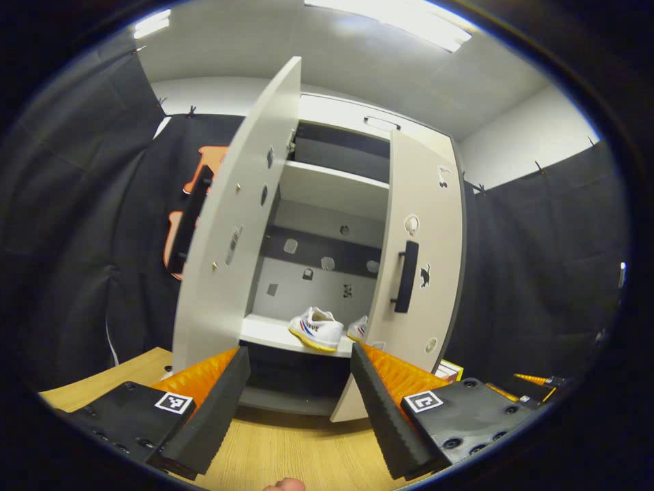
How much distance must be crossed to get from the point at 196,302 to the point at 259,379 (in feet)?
1.691

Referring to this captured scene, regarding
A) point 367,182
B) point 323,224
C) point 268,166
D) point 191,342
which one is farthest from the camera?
point 323,224

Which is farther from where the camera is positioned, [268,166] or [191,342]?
[268,166]

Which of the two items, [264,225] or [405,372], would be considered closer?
[405,372]

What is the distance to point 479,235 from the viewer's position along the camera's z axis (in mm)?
983

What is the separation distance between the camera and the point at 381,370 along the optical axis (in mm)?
105

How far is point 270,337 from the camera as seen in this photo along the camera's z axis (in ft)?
1.480

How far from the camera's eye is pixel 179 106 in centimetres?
107.5

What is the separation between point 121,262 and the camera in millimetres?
730

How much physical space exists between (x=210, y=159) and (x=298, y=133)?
0.574 metres

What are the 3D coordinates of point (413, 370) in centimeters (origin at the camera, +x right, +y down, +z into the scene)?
(5.3, 8.0, 10.0)

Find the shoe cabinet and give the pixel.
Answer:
[334,204]

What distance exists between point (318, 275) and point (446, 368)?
1.804ft

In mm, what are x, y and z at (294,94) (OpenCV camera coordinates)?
(-57, -379, 369)

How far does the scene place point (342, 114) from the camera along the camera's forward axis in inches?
22.68

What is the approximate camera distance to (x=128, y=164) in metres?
0.747

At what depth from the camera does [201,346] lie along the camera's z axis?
0.625 feet

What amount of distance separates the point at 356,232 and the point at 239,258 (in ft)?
1.791
